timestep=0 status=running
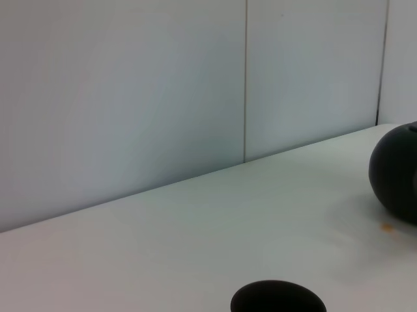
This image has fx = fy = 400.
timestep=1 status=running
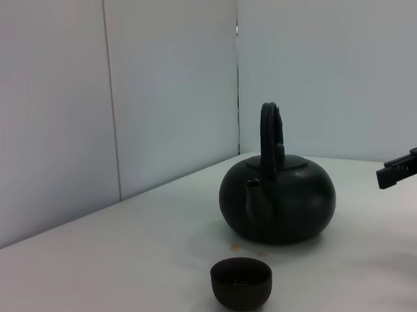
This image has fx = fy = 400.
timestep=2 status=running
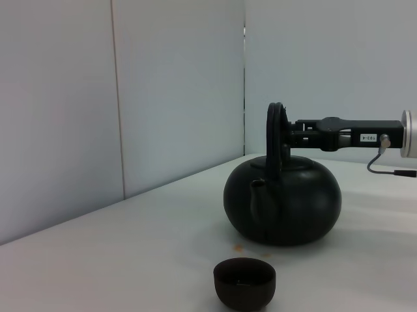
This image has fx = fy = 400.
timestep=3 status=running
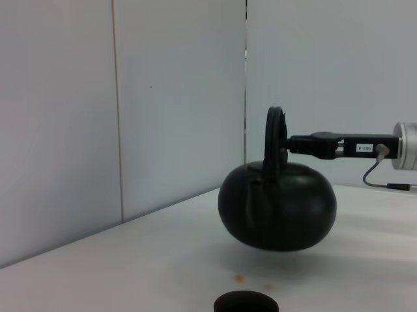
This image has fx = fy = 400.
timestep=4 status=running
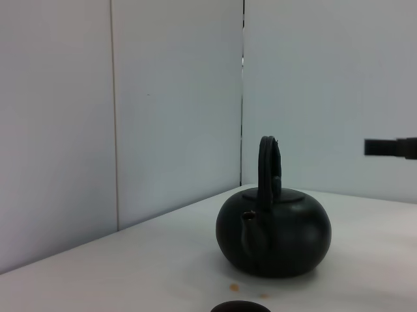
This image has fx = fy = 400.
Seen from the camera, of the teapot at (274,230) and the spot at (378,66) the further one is the spot at (378,66).
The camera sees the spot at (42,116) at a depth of 19.8 inches.
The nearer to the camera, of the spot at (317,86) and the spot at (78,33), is the spot at (78,33).
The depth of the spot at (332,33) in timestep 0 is 27.1 inches.
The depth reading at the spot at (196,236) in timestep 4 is 23.4 inches.
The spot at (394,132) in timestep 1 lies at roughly 31.4 inches from the camera.
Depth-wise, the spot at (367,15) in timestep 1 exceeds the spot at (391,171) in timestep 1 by 16.1 inches.
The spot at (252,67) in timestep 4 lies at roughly 36.1 inches from the camera.
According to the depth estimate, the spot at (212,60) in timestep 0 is 20.6 inches from the camera.
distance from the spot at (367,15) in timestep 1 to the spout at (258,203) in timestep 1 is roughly 22.3 inches
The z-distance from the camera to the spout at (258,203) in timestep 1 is 15.1 inches.
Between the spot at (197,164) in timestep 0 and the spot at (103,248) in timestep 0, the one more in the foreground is the spot at (103,248) in timestep 0.
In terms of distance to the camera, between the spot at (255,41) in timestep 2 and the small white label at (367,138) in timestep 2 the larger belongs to the spot at (255,41) in timestep 2.
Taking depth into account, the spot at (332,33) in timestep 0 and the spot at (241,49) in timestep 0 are 8.8 inches apart.
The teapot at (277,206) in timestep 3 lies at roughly 15.5 inches from the camera.
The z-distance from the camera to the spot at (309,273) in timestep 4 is 18.2 inches.
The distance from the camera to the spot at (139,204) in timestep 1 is 24.5 inches.
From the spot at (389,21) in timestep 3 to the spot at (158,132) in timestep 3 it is 18.9 inches.
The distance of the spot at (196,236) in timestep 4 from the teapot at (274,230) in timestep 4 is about 8.4 inches.
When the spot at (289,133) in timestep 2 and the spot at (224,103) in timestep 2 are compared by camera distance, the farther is the spot at (224,103) in timestep 2.
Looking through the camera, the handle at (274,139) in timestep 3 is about 15.7 inches away.
